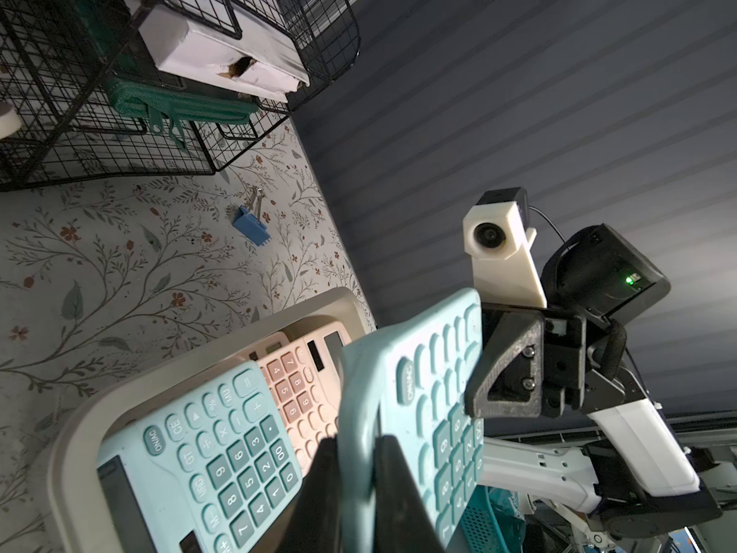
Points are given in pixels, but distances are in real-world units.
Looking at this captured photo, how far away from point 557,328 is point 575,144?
510mm

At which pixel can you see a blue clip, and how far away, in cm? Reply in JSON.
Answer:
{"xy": [251, 226], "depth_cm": 43.6}

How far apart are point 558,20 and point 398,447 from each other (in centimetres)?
71.8

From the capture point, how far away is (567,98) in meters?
0.568

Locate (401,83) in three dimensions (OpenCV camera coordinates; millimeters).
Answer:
(67, -373, 645)

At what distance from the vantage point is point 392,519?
63 millimetres

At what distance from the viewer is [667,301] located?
23.52 inches

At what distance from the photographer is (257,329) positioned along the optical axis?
233 mm

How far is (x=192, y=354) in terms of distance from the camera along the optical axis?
7.11 inches

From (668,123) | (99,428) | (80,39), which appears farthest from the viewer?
(668,123)

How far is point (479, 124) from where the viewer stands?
620 mm

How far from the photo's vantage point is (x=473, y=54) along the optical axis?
0.595m

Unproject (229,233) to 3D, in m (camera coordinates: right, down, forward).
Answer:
(-0.192, -0.055, 0.415)

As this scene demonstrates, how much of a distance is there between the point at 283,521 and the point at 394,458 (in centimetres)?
23.8

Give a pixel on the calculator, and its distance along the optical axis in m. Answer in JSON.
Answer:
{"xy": [419, 382], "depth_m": 0.116}

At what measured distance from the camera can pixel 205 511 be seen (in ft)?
0.653

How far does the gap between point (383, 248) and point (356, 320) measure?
0.398m

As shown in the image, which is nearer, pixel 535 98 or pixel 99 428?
pixel 99 428

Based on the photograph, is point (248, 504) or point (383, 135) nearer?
point (248, 504)
